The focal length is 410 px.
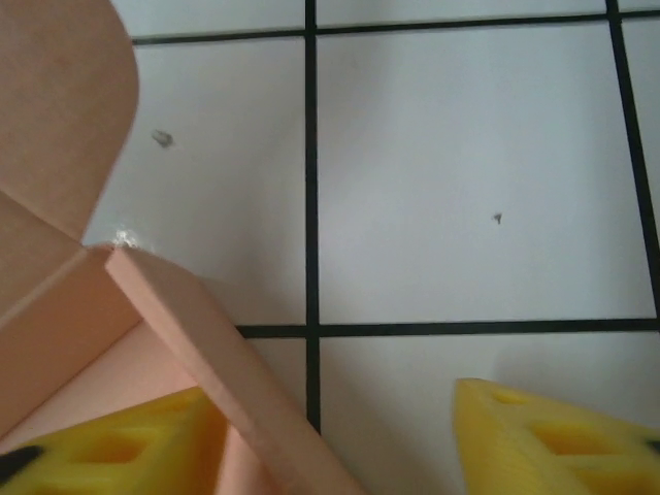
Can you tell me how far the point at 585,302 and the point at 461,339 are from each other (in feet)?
0.123

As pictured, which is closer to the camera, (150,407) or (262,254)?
(150,407)

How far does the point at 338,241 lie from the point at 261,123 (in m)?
0.047

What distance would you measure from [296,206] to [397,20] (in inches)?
2.89

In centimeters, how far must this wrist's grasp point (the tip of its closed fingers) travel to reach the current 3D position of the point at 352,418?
2.5

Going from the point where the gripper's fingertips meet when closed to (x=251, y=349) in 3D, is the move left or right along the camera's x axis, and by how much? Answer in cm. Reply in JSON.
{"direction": "left", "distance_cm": 2.5}

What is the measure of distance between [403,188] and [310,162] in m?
0.030

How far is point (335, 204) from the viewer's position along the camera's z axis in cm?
12.6

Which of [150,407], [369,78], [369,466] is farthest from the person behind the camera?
[369,78]

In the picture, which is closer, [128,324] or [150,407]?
[150,407]

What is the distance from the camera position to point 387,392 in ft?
0.378

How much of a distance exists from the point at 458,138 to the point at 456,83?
0.064 ft

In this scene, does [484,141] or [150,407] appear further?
[484,141]

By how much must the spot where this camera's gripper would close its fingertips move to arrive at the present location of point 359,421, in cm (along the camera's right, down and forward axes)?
(0.6, 1.3, 2.1)

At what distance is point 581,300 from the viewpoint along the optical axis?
0.383ft

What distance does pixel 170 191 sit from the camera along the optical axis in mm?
130

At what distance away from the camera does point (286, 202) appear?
0.127 m

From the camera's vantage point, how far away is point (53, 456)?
0.062 m

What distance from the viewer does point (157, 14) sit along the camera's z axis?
5.63 inches

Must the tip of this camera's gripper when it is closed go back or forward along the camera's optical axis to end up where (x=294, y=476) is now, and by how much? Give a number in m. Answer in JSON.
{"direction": "back", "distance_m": 0.018}

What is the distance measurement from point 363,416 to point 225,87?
0.371 feet

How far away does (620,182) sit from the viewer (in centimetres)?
12.3

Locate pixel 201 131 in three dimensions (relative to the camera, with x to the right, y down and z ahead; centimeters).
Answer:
(-4.2, -4.0, 13.4)

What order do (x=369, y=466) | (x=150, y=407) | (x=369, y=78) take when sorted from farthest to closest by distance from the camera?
(x=369, y=78) > (x=369, y=466) > (x=150, y=407)

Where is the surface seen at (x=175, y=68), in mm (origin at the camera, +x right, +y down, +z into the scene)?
(-53, -63, 139)

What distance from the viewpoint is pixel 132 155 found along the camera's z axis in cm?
13.3

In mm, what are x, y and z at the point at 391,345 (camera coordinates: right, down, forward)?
(18, 27, 118)
